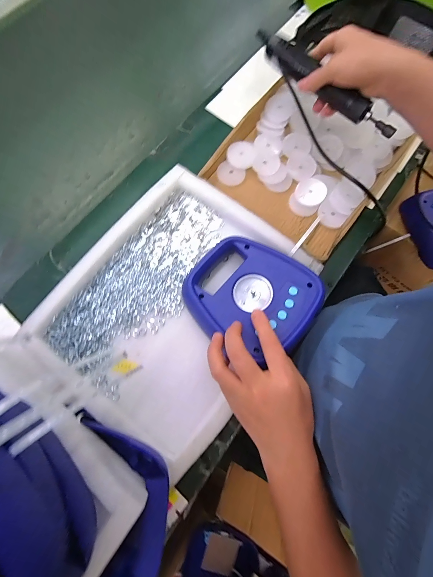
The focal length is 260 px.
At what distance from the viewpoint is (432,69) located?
0.318 meters

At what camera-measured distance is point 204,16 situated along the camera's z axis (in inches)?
25.75

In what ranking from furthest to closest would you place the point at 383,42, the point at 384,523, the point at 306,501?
the point at 383,42 → the point at 306,501 → the point at 384,523

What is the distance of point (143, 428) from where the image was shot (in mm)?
336

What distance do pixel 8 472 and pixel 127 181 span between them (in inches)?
16.97

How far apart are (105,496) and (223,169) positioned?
1.577 feet

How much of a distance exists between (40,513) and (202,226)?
36.6 centimetres

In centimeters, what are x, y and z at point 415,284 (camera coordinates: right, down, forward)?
(48.2, -1.0, 62.8)

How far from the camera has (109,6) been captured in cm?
63.6

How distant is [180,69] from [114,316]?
0.726m

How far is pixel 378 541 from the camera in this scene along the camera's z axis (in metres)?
0.180

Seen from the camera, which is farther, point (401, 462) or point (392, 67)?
point (392, 67)

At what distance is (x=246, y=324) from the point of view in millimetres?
333

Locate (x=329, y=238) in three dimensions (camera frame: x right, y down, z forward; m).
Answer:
(0.189, -0.083, 0.434)

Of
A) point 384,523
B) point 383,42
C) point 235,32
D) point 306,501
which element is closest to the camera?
point 384,523

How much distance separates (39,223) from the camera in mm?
459

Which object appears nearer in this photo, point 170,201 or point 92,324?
point 92,324

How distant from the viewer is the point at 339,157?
0.465 m

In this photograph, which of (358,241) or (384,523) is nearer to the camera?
(384,523)

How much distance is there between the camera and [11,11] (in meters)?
0.570

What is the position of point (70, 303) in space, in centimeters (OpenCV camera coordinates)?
(-21.2, 2.2, 37.6)

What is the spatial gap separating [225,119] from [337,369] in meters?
0.500

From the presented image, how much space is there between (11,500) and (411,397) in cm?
29.5
